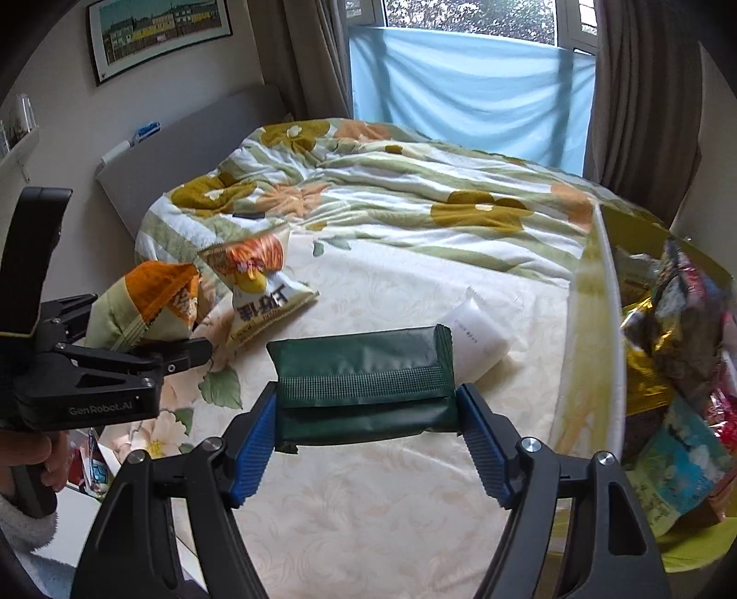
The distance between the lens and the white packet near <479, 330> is 23.6 centimetres.
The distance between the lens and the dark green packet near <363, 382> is 10.5 centimetres.
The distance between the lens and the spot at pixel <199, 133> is 89.2 centimetres.
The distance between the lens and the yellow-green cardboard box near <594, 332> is 16.0 centimetres.
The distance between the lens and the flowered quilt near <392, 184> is 84.0 centimetres.
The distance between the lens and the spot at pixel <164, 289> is 11.5 centimetres.
